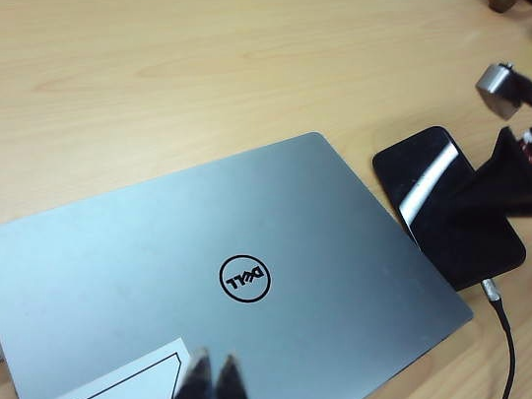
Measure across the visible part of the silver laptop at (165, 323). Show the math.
True span ≈ 32.3 cm
Edge pixels: (10, 370), (417, 249)
Span in pixels = √((417 - 10)² + (370 - 249)²) = 425 px
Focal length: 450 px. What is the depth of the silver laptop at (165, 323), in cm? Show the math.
Distance = focal length × true span / span in pixels = 450 × 32.3 / 425 = 34.2 cm
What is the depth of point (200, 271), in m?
0.34
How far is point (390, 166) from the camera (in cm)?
47.7
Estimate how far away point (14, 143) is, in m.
0.39
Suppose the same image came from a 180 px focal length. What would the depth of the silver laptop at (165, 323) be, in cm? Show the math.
Distance = focal length × true span / span in pixels = 180 × 32.3 / 425 = 13.7 cm
